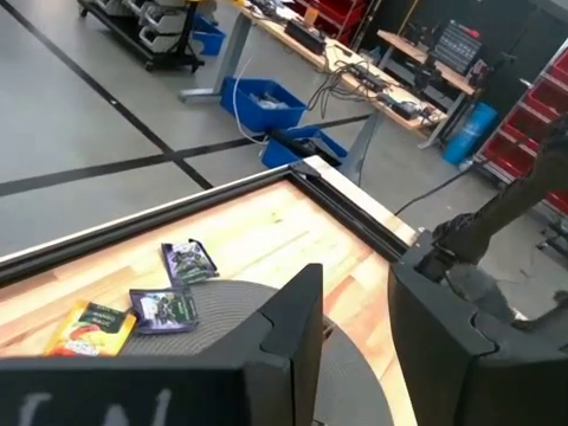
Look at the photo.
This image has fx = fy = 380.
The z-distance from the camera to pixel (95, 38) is 3.00 metres.
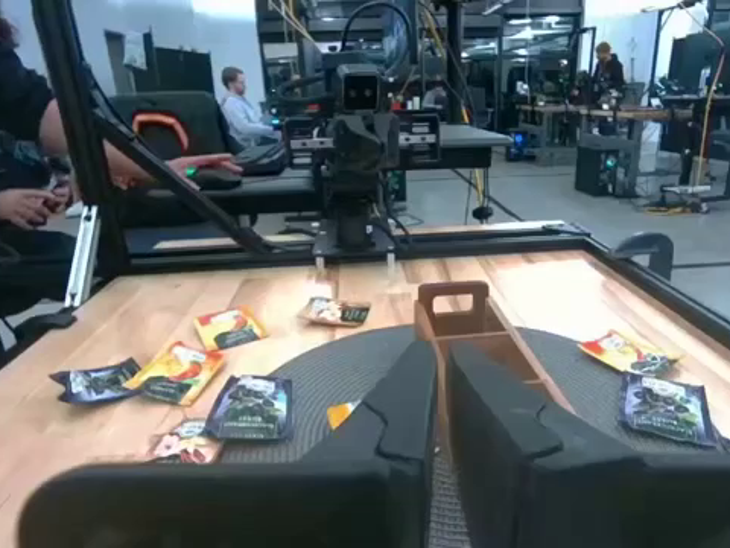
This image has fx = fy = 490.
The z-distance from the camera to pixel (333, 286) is 0.67 metres.
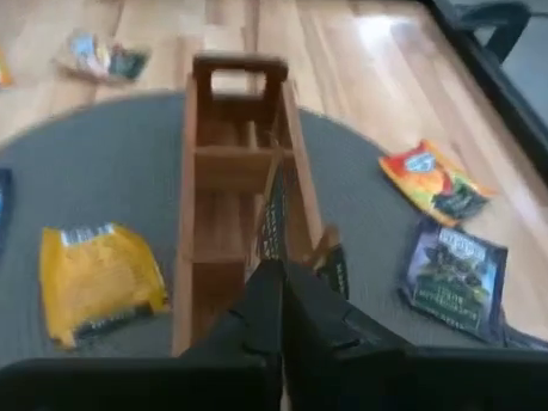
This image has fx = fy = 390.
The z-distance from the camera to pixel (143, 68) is 0.36 metres.
